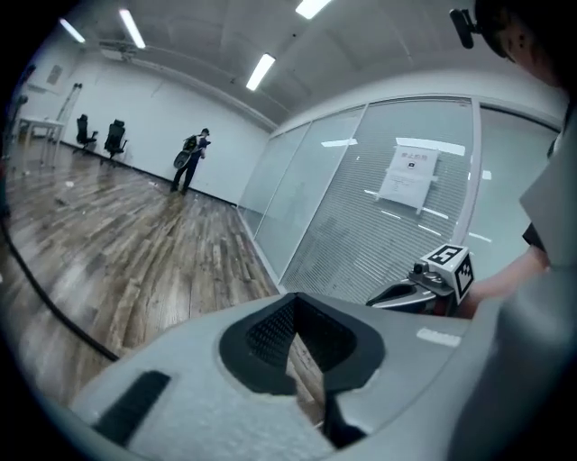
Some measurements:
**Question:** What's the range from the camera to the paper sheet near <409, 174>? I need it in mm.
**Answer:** The depth is 718 mm.

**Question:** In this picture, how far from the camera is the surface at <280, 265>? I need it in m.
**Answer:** Estimated at 1.583 m.

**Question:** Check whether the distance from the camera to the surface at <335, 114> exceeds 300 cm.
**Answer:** No.

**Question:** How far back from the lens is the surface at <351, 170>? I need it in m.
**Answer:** It's 1.126 m away.

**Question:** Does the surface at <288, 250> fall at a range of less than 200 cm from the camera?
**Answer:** Yes.

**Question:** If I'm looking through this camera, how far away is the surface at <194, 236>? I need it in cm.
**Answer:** Around 156.2 cm.

